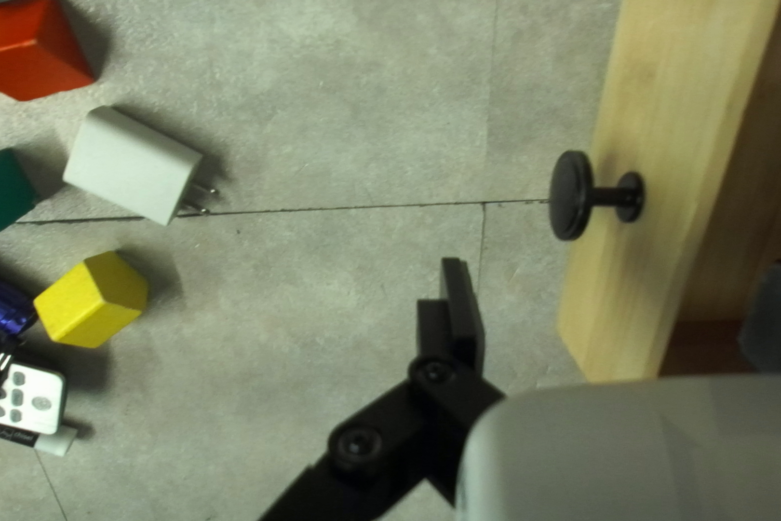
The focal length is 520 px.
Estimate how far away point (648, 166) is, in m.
0.165
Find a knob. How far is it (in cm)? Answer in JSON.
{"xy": [576, 196], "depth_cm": 16.4}
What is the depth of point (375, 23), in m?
0.257
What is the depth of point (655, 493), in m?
0.064
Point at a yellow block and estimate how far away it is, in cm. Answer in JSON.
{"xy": [94, 301], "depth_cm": 26.9}
